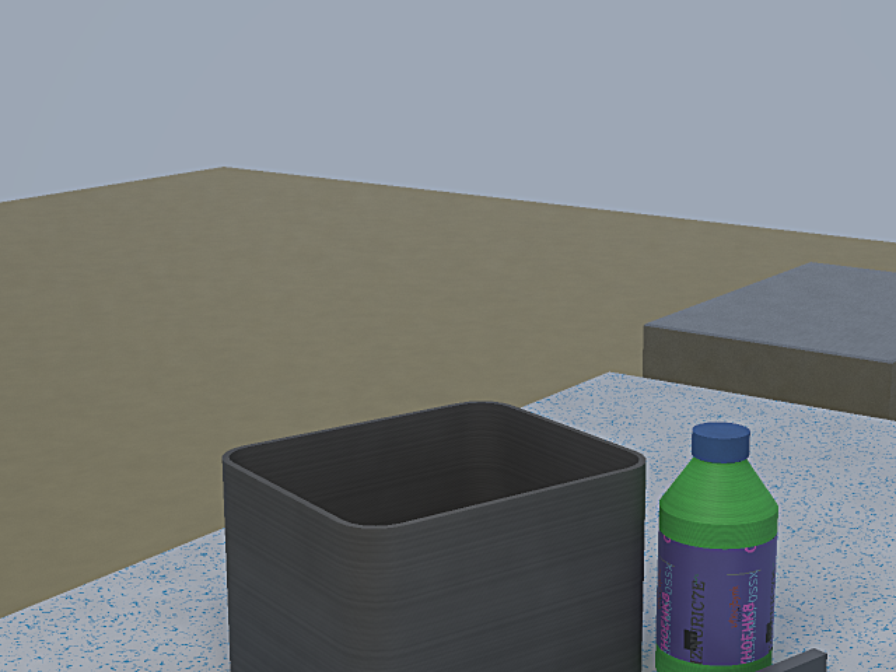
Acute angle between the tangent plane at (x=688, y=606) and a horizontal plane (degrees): 90
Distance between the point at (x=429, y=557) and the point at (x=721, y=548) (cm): 16.1
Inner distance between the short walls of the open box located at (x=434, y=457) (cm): 17.4
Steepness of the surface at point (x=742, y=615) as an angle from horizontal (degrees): 90
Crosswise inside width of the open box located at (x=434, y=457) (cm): 14.5
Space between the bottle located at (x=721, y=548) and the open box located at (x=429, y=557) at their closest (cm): 0.8
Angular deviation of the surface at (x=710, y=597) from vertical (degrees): 0
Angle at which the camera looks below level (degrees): 14
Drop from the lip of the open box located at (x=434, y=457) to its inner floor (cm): 11.5
